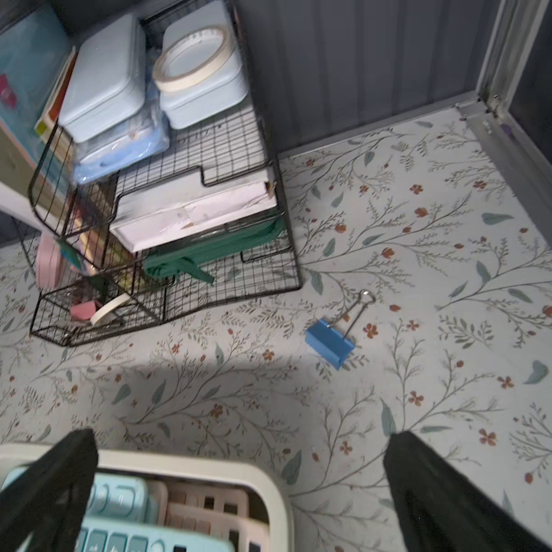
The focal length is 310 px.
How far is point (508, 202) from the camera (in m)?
0.393
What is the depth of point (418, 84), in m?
0.503
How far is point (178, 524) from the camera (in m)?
0.268
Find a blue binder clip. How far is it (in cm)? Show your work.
Location: (326, 340)
Opposite edges: (319, 353), (371, 293)
Apparent span = √((371 − 319)² + (353 − 293)²) = 79 px
Real span ≈ 10.1 cm
Distance = focal length × real span ÷ apparent span = 310 × 10.1 ÷ 79 = 39.6 cm
